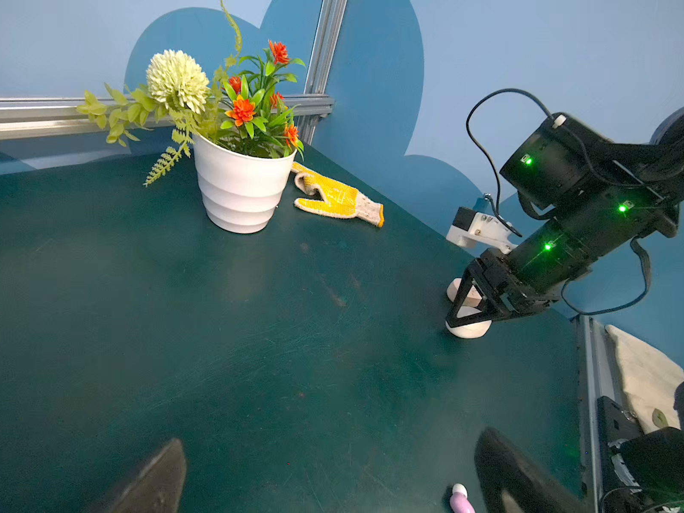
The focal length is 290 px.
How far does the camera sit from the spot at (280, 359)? about 11.5 inches
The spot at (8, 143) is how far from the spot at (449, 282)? about 25.1 inches
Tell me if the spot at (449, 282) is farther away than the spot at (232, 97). yes
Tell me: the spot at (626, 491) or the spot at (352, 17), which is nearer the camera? the spot at (626, 491)
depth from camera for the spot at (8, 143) about 13.3 inches
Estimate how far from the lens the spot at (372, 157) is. about 27.8 inches
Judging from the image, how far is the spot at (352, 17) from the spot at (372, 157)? about 9.8 inches
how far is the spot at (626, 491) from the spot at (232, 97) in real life about 23.2 inches
